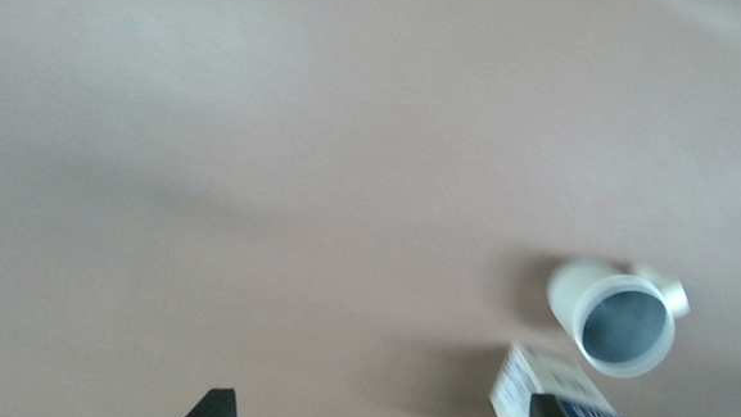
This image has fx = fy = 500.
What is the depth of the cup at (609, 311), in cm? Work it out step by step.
True span ≈ 12.8 cm
Endpoints: (547, 283), (672, 341)
Span in pixels = √((672 - 547)² + (341 - 283)²) = 138 px
Distance = focal length × true span / span in pixels = 500 × 12.8 / 138 = 46.4 cm
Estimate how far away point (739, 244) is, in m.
0.510
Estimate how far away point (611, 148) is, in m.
0.493
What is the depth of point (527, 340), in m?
0.526
